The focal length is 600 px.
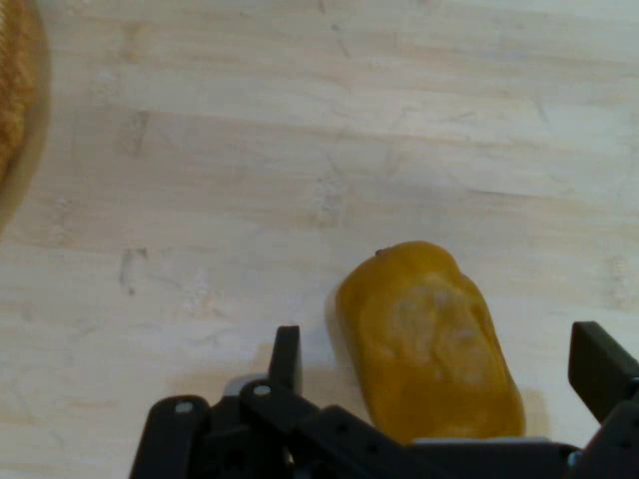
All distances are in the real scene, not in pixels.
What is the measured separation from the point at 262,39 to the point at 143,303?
14.1 centimetres

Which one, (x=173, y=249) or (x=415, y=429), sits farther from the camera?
(x=173, y=249)

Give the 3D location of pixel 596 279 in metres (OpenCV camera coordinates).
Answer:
(0.121, 0.018, 0.267)

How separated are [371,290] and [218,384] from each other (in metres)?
0.084

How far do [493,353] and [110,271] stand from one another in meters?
0.169

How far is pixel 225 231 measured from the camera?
27.7cm

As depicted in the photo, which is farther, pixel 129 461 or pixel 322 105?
pixel 322 105

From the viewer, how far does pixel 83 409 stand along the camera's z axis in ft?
0.851

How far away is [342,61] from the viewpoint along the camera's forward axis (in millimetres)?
296

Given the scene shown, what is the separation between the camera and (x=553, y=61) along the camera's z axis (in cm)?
29.3

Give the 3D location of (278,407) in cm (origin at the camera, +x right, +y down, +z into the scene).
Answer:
(-0.9, 3.5, 12.4)

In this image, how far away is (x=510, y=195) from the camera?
27.7 centimetres

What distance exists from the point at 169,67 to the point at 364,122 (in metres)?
0.100

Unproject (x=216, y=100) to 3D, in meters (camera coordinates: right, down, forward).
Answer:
(-0.050, -0.067, 0.293)

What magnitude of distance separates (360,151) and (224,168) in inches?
2.56

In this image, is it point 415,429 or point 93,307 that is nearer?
point 415,429

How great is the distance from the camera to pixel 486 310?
225mm

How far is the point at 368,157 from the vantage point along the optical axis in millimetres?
284

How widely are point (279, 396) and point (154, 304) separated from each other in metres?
0.155

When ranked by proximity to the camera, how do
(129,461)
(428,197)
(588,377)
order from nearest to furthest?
(588,377) < (129,461) < (428,197)

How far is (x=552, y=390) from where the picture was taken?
0.840 ft

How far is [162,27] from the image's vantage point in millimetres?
304

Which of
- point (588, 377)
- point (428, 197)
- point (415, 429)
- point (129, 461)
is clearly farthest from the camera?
point (428, 197)
